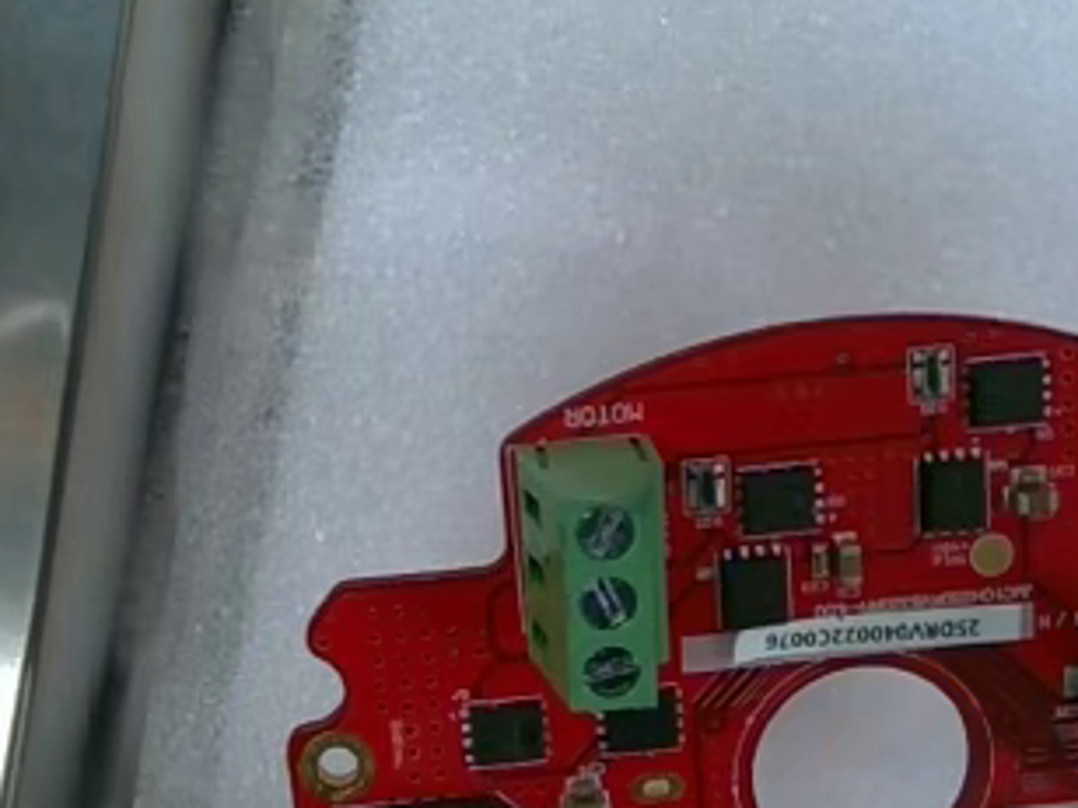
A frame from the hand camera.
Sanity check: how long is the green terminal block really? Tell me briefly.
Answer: 20 mm or so.
